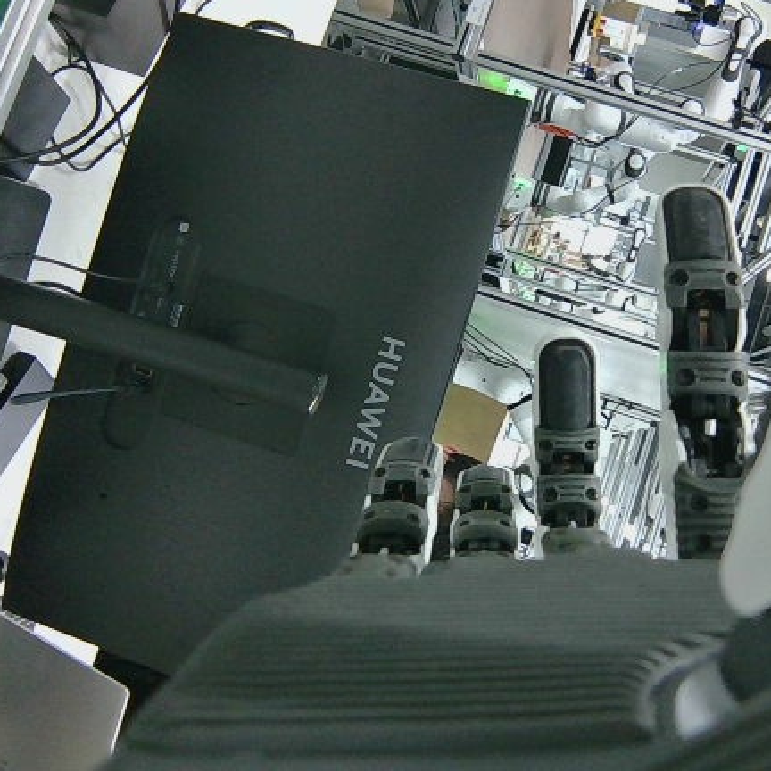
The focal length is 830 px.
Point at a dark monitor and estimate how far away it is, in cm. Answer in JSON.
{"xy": [334, 181], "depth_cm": 66.5}
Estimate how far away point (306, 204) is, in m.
0.665
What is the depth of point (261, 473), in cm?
65.4
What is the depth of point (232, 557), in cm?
65.5
